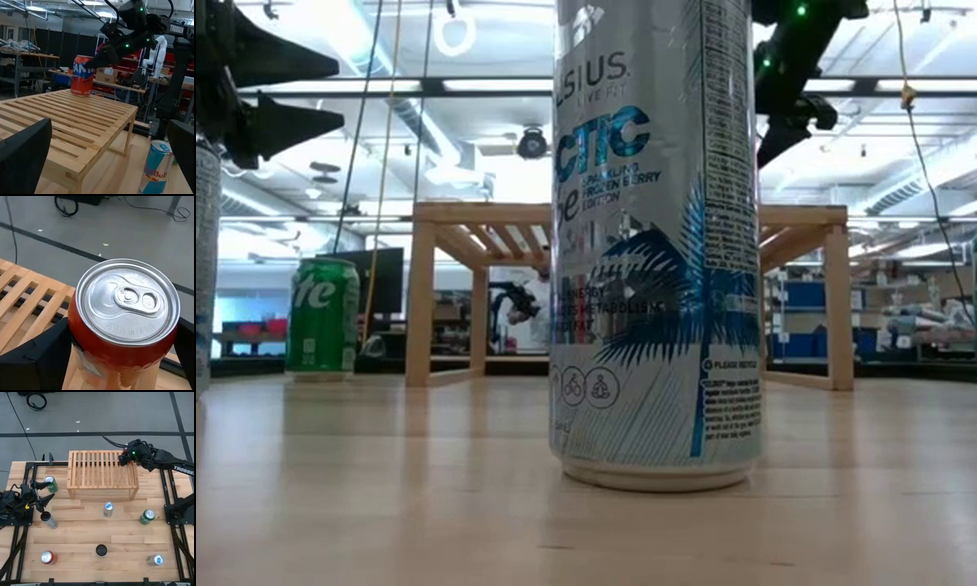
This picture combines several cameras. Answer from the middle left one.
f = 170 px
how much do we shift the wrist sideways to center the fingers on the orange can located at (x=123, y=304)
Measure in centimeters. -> left 0.3
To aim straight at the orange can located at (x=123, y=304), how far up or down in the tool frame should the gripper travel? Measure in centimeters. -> up 2.1
